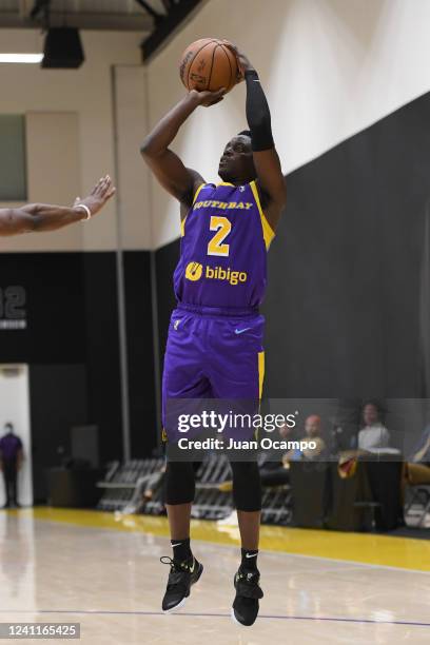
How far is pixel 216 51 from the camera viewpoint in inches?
402

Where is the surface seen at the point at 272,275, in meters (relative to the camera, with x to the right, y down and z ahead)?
(0.84, -0.68, 30.87)

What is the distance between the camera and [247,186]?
10.4m

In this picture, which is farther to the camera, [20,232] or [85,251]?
[85,251]

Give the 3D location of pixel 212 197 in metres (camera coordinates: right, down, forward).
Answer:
(-0.01, -0.61, 10.37)

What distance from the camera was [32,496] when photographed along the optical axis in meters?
42.7

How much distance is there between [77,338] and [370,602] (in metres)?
29.5

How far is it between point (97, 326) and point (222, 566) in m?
23.4

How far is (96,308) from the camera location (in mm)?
41781

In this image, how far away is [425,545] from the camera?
20031 millimetres

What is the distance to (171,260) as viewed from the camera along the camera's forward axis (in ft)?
129

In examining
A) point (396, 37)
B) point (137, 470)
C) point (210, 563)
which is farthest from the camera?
point (137, 470)

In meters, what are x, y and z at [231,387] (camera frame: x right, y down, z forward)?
(0.08, 0.31, 10.16)

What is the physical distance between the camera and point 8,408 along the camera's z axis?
42.4 metres

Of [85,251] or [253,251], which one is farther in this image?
[85,251]

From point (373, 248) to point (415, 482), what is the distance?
3580 mm

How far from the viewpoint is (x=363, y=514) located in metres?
23.2

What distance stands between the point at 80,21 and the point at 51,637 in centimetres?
3090

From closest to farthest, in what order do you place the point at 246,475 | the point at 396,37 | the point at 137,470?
1. the point at 246,475
2. the point at 396,37
3. the point at 137,470

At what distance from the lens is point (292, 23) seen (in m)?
29.0

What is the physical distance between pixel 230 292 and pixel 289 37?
19.3m

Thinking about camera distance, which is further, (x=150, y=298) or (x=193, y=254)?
(x=150, y=298)

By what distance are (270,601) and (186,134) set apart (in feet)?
77.0
